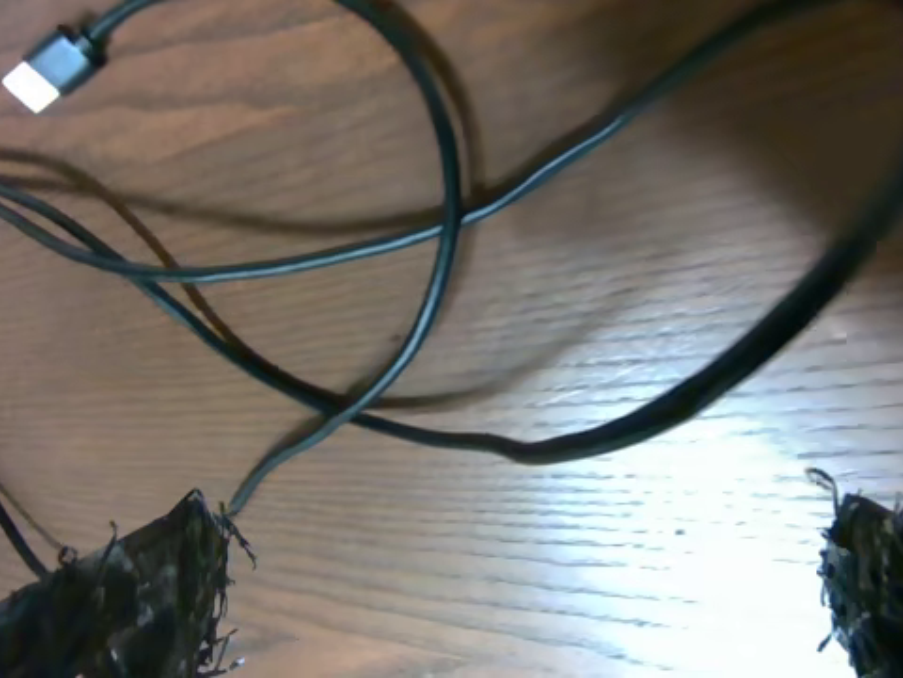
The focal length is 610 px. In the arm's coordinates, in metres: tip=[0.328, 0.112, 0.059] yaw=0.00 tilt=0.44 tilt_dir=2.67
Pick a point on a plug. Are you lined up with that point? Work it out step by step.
Plug: pixel (51, 78)
Where the gripper would land: (615, 413)
Error right in the picture: about -0.188 m
Error up in the picture: about 0.091 m
Picture right, in the arm's axes = (cos(yaw), sin(yaw)) = (cos(0.00), sin(0.00)) = (1.000, 0.000)
Picture up, in the arm's axes = (-sin(yaw), cos(yaw)) = (0.000, 1.000)
Move = error right * picture right + error up * picture up = -0.188 * (1.000, 0.000) + 0.091 * (0.000, 1.000) = (-0.188, 0.091) m
New position = tip + move = (0.328, 0.112) + (-0.188, 0.091) = (0.140, 0.203) m
Distance to move = sqrt((-0.188)^2 + 0.091^2) = 0.209 m
Lined up (within 0.02 m)? 0.209 >= 0.02, so no
